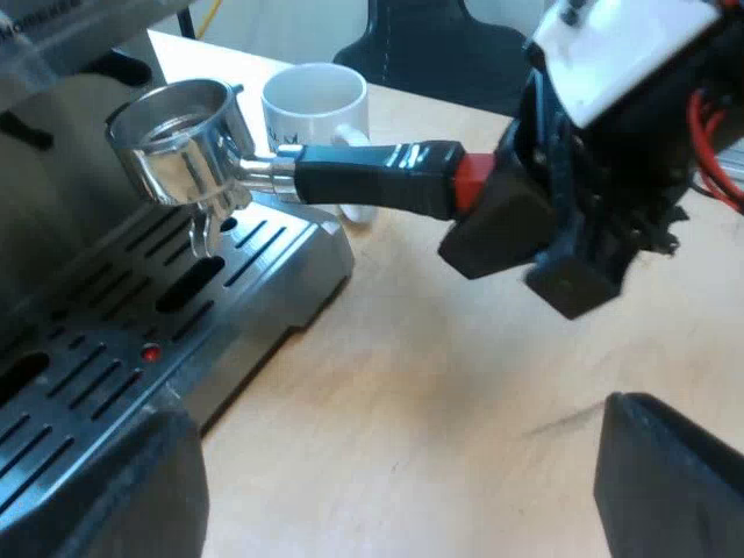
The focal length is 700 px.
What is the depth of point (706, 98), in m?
0.204
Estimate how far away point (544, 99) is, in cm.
24.1
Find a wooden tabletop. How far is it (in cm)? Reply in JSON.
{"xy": [465, 371], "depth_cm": 45.5}
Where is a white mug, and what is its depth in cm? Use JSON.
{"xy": [316, 102], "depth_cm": 57.4}
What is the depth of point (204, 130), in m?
0.325
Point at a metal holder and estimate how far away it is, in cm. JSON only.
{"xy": [186, 140], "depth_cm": 32.3}
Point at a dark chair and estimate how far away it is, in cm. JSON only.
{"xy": [442, 48], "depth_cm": 120.4}
